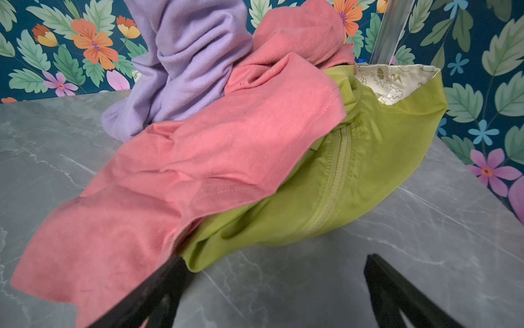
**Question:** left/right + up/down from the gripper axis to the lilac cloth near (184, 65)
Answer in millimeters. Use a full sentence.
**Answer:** It's 78 millimetres left and 84 millimetres up in the gripper's frame.

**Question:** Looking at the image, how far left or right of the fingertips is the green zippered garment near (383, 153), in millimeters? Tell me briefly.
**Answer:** 134 millimetres right.

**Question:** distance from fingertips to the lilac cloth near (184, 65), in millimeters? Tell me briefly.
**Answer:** About 167 millimetres.

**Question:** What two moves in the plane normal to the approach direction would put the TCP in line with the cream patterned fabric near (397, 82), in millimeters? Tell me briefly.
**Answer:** About 194 millimetres right and 59 millimetres up.

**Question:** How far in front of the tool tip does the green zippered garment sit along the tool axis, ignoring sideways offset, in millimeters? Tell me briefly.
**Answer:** Still 136 millimetres.

